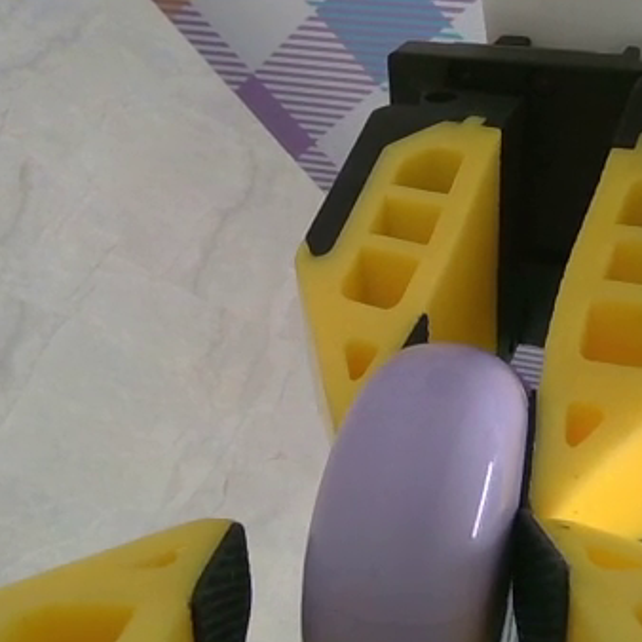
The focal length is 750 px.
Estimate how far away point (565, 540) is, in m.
0.079
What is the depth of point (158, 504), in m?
0.390
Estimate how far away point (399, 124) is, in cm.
13.8
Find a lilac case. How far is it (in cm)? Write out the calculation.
Pixel: (416, 523)
Opposite edges: (312, 523), (510, 554)
Size in pixels = sqrt((510 - 312)^2 + (554 - 523)^2) = 200 px
True size: about 2.2 cm
Distance = focal length * true size / size in pixels = 750 * 2.2 / 200 = 8.3 cm
